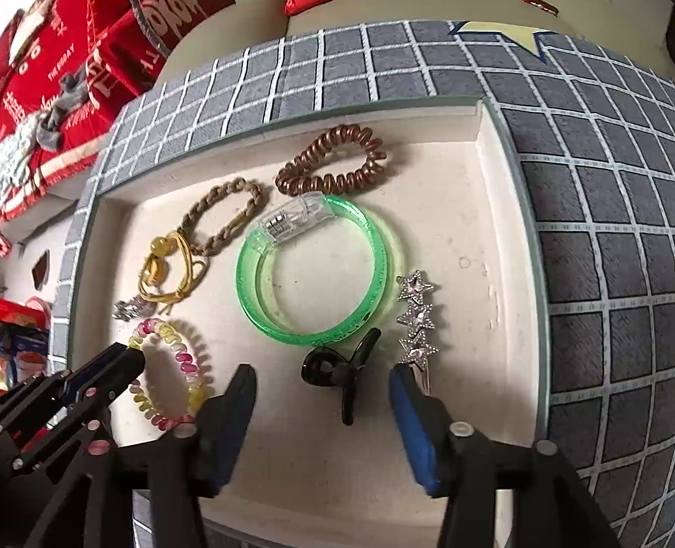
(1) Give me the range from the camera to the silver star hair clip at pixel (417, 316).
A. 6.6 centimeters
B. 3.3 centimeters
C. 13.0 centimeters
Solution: C.
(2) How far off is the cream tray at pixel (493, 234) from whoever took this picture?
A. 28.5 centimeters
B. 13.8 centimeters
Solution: B.
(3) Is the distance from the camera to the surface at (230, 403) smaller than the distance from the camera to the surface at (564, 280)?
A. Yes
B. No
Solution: A.
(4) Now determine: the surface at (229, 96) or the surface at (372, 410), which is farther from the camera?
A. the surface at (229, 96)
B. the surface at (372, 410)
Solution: A.
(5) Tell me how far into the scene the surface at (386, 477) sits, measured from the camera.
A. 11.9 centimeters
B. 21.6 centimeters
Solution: A.
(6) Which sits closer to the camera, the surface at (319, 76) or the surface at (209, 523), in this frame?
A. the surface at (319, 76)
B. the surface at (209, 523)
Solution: B.
